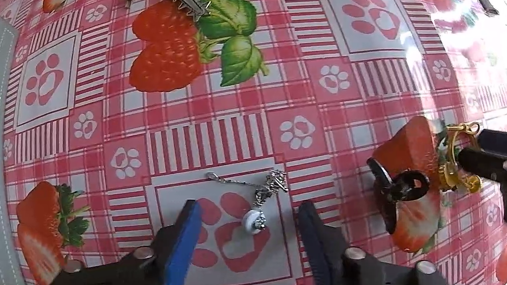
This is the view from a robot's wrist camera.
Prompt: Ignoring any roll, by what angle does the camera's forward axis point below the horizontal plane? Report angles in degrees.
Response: 80

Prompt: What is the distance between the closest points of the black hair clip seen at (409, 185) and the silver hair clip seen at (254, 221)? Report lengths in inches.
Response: 1.7

